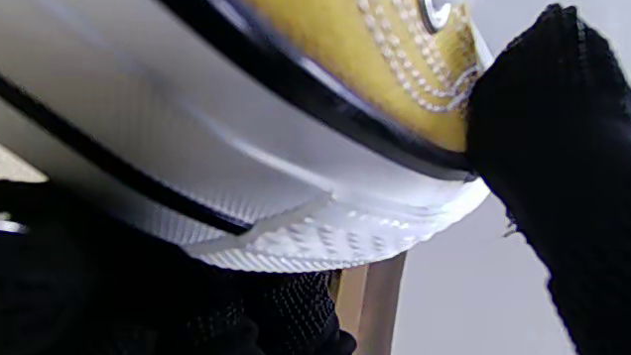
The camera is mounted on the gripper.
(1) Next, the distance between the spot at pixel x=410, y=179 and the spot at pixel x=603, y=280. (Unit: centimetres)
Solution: 2.4
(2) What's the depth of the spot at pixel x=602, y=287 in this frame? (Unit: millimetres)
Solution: 67
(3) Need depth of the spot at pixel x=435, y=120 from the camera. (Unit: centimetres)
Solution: 7.6
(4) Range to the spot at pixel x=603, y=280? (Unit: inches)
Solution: 2.6
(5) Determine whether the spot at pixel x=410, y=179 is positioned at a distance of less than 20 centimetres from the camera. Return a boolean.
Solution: True
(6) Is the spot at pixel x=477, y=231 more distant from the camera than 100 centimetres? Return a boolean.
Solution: False
